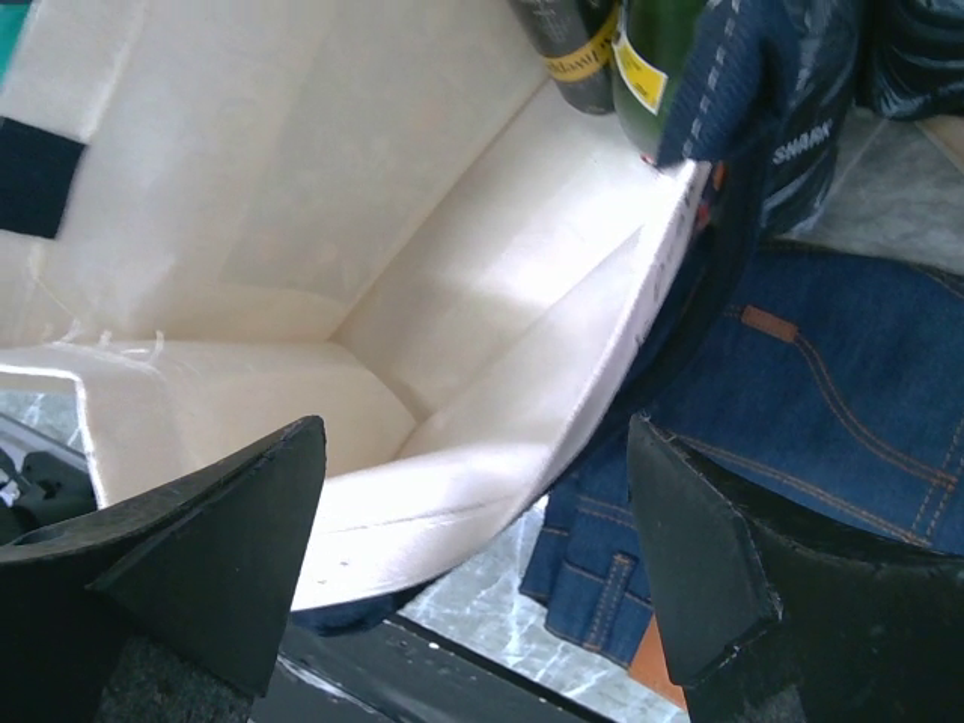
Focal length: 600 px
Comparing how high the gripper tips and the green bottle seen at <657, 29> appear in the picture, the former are lower.
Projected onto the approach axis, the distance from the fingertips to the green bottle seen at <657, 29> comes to 6.8 in.
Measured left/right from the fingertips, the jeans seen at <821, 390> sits 7.0 in right.
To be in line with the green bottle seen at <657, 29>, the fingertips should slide 2.8 in right.
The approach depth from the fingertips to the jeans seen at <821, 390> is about 4.1 in.
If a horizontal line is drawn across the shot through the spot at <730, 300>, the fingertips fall below it.
